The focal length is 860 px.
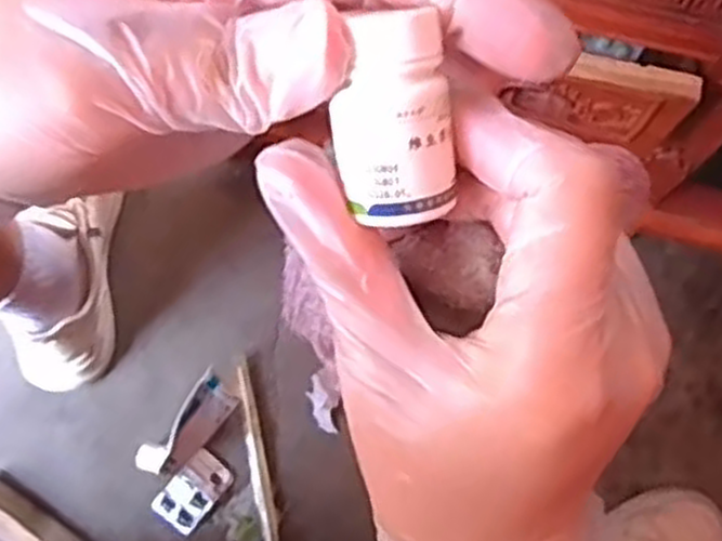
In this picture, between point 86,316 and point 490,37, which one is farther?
point 86,316

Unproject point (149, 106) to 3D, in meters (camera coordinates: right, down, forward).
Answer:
(-0.046, -0.036, 0.188)

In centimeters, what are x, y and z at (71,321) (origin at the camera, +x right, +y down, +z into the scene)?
(-25.9, 4.5, 78.4)

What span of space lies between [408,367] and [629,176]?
0.12 meters

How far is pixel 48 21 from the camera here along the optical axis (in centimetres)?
18.6

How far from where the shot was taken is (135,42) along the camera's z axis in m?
0.18

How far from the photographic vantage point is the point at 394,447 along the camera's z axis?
0.693ft

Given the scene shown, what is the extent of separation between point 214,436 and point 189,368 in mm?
70

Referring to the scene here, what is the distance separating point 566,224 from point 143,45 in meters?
0.10

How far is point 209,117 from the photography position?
0.635 ft

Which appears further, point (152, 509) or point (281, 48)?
point (152, 509)

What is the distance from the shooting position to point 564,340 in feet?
0.59

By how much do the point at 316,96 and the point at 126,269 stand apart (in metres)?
0.74

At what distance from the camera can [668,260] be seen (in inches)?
35.71

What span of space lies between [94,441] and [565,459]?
0.73 metres

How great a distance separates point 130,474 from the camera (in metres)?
0.84

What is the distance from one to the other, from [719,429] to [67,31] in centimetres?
82.1

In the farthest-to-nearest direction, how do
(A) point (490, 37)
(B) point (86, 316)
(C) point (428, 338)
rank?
(B) point (86, 316), (C) point (428, 338), (A) point (490, 37)

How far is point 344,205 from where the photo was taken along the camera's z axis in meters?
0.20

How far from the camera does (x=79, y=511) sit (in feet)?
2.75

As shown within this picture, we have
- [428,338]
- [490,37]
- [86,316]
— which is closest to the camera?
[490,37]

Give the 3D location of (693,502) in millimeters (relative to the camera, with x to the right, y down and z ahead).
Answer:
(308, 214, 798)

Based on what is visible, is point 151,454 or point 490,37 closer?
point 490,37
